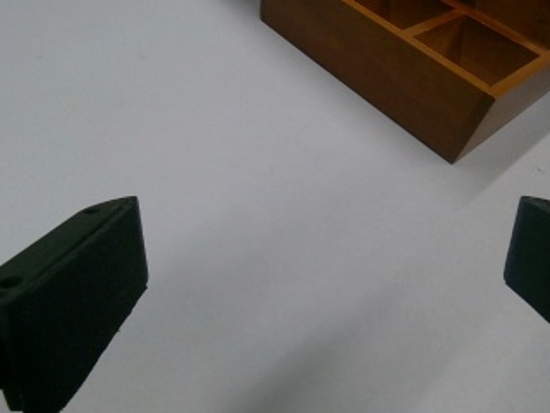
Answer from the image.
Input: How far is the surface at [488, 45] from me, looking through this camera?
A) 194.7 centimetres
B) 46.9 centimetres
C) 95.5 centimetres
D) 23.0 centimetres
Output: D)
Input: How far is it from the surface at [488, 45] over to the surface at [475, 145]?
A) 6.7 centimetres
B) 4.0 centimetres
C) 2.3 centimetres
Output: A)
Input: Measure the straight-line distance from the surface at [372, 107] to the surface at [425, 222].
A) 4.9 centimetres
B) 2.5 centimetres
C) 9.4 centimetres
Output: C)
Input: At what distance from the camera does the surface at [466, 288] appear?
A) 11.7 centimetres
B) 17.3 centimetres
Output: B)
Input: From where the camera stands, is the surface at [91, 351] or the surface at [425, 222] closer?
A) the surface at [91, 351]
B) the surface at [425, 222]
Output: A)
